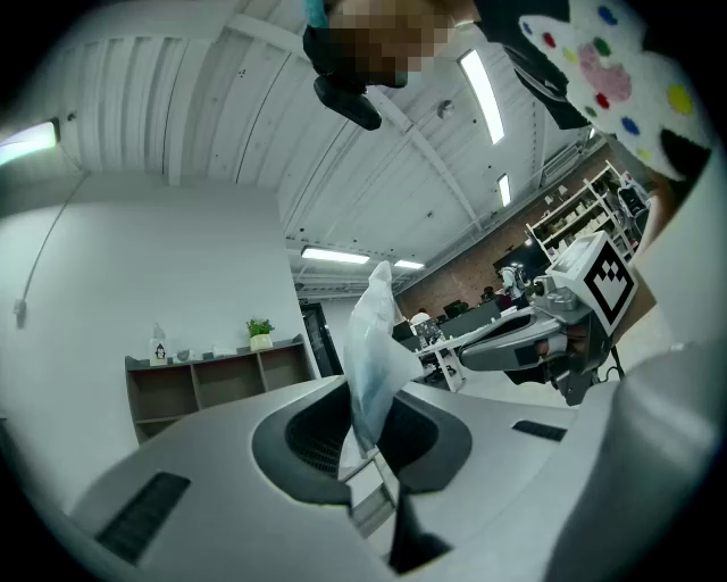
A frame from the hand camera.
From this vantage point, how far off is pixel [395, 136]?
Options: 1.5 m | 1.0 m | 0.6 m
1.5 m

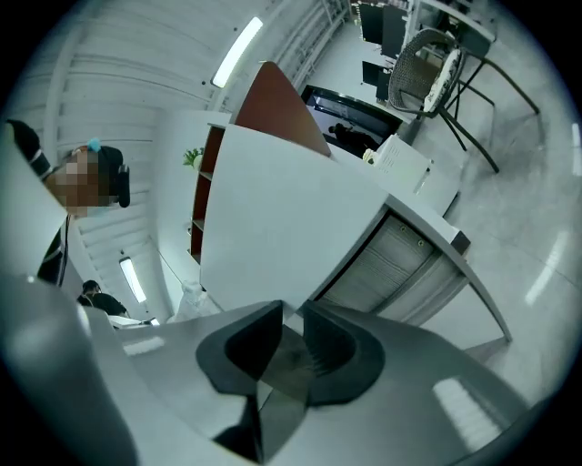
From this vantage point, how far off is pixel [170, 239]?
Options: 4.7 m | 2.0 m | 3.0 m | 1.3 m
1.3 m

